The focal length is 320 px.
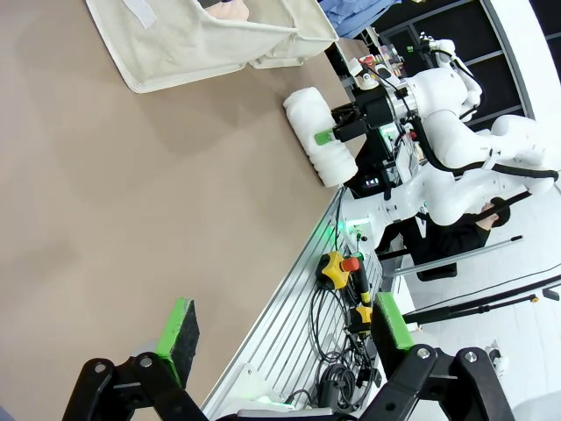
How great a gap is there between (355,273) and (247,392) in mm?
545

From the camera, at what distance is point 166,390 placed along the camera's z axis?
8.8cm

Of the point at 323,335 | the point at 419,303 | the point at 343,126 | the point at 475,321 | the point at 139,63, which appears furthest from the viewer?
the point at 419,303

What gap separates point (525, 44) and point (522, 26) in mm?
238

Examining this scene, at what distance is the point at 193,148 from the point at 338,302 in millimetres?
659

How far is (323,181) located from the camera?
67.7cm

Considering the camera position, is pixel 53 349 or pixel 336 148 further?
pixel 336 148

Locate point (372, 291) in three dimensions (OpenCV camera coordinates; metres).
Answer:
(0.344, 0.282, 1.126)

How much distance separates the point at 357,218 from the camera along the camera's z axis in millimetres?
1040

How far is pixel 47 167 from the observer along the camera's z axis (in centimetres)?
23.0

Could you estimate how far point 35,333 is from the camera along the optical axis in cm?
18.4

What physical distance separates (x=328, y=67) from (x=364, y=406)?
1086mm

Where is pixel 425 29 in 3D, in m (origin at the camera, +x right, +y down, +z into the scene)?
(2.050, -2.626, 3.626)

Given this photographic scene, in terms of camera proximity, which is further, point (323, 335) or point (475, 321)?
point (475, 321)

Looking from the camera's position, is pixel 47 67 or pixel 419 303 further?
pixel 419 303

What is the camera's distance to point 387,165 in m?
1.962

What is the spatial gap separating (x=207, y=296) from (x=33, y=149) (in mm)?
240

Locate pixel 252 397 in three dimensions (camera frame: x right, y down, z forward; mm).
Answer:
(-52, 332, 514)

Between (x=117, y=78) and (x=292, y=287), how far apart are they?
1.906 feet

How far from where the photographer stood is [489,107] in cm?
349.1

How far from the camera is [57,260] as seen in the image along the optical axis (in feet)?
0.721

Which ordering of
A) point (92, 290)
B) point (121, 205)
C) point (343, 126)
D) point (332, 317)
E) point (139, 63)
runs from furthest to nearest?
point (332, 317) > point (343, 126) > point (139, 63) > point (121, 205) > point (92, 290)

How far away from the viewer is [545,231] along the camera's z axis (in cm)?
240.4
